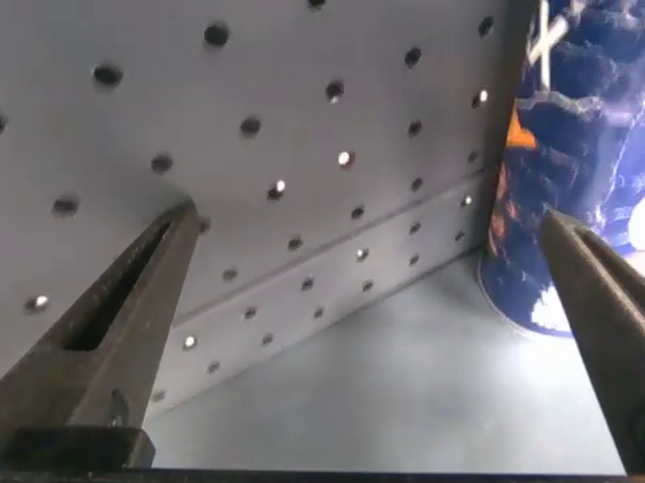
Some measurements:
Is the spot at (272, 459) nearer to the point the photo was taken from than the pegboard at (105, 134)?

No

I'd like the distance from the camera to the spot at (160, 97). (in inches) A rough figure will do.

Its depth is about 4 in.

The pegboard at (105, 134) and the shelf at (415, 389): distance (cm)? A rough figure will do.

I get 15 cm.

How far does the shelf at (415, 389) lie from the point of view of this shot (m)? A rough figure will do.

Looks like 0.18 m.

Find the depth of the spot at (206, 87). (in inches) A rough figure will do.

4 in.

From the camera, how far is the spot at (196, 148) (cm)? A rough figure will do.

Maybe 12 cm.

